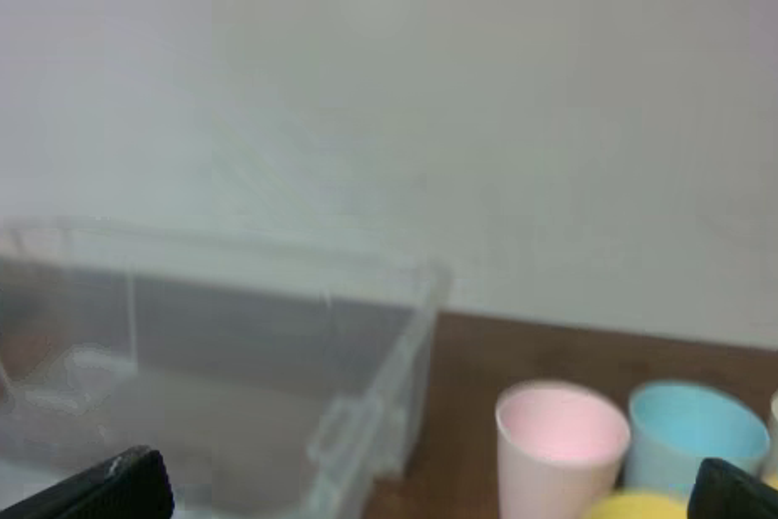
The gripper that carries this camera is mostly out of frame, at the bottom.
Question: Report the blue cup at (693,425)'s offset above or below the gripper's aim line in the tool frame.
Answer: 15.1 cm down

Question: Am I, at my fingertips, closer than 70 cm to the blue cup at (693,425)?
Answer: yes

